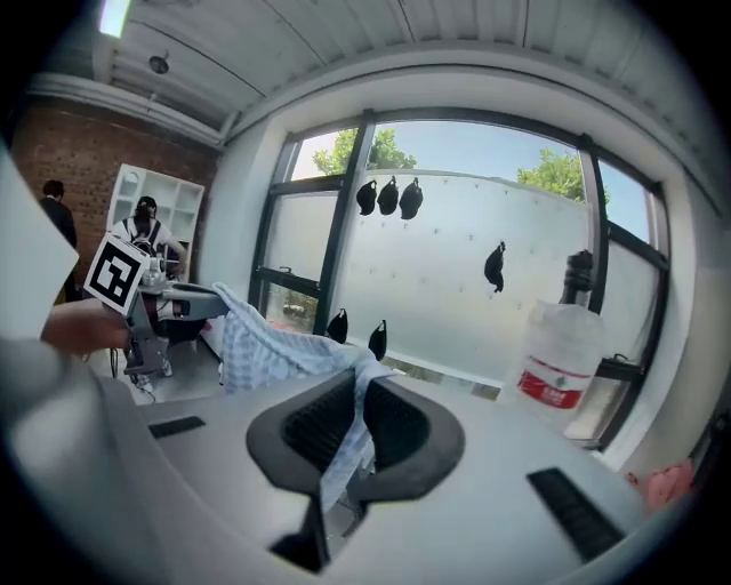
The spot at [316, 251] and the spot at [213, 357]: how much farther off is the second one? 0.25 metres.
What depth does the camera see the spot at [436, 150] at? 0.93 metres.
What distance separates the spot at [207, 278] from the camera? 1.56 metres.
